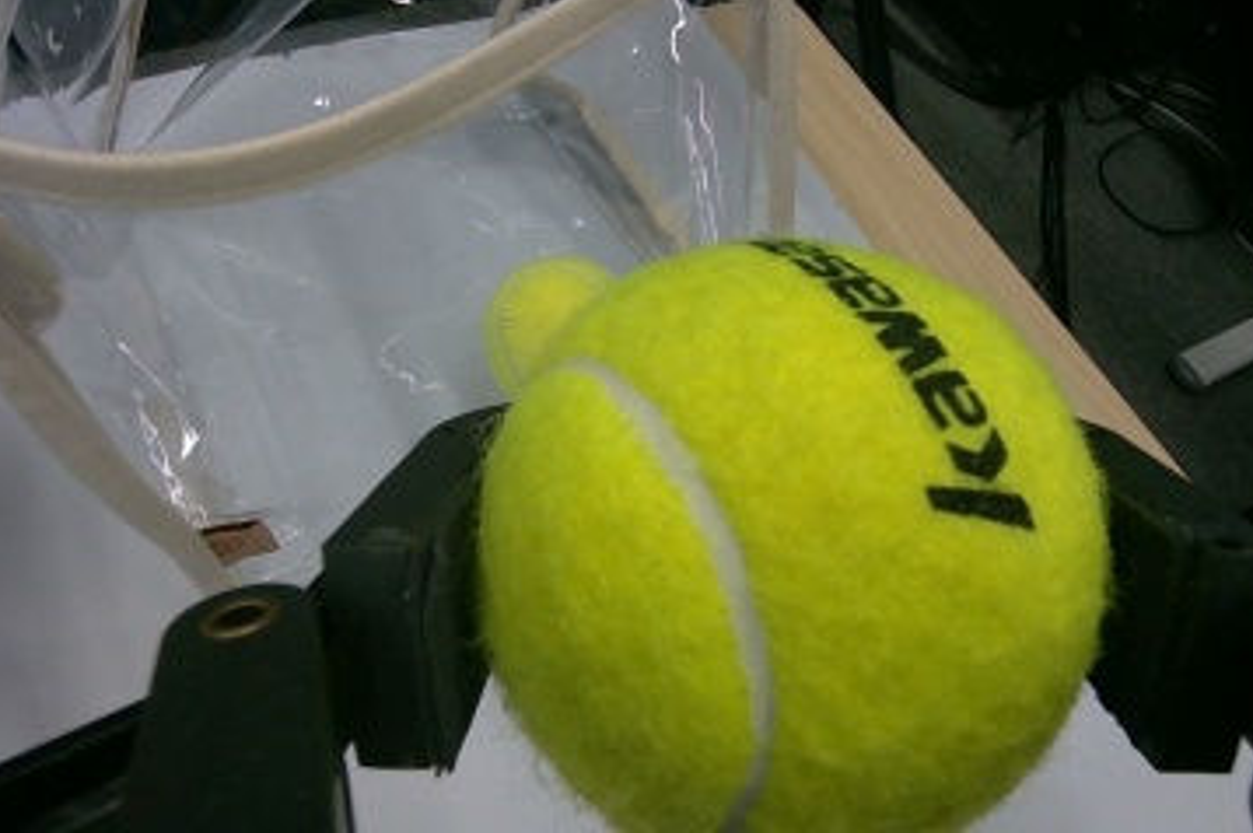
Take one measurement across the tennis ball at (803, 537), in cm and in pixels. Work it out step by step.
Physical size ≈ 5.7 cm
Opposite edges: (481, 537), (1104, 537)
Size in pixels = 1104 - 481 = 623 px
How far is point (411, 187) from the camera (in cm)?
39.0
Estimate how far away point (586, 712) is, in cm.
6.4
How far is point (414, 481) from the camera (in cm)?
7.9
